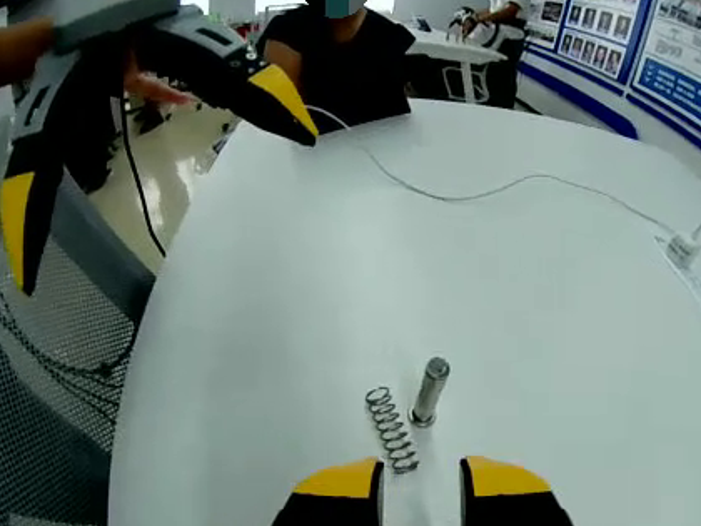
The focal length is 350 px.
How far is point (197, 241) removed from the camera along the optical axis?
0.324 meters

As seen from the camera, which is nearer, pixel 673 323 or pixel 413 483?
pixel 413 483

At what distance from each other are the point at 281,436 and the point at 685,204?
76.5cm

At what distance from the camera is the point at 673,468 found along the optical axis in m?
0.136

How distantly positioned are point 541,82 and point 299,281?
4.010 m

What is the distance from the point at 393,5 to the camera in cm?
341.0

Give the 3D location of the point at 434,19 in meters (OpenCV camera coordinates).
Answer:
(0.840, -3.022, 3.492)

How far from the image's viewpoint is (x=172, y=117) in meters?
3.109

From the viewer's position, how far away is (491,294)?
26.9 cm

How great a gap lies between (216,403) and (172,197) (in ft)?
6.648

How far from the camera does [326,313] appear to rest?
0.256 meters

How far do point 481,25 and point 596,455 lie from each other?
2.705 meters

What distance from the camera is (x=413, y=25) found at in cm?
282.1

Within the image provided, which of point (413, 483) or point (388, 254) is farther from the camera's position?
point (388, 254)

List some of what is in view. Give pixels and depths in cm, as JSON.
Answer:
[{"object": "pin", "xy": [429, 386], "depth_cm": 16.0}]

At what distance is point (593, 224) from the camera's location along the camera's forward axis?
355mm

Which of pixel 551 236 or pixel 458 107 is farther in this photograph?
pixel 458 107

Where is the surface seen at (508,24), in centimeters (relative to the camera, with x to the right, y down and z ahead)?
(99.8, -175.1, 191.1)
